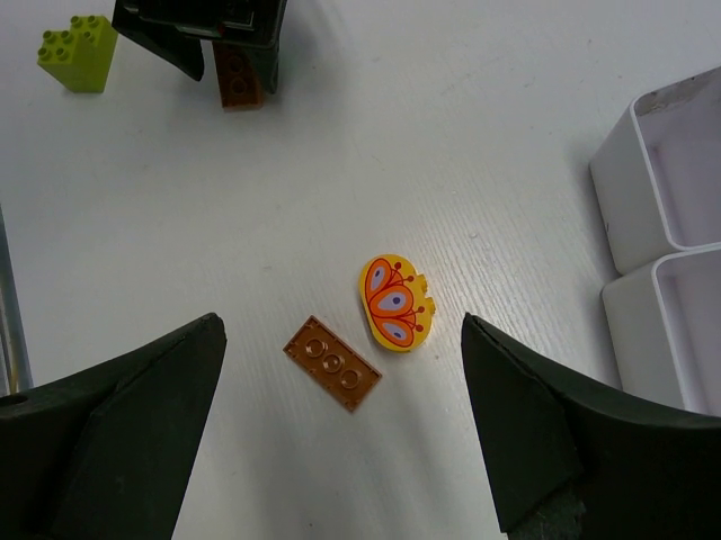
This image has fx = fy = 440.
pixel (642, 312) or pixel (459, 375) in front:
pixel (642, 312)
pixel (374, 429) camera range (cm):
29.5
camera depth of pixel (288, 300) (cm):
32.2
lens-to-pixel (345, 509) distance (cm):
28.7
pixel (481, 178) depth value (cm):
32.3
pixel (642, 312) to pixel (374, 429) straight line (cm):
17.6
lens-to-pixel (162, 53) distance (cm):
30.3
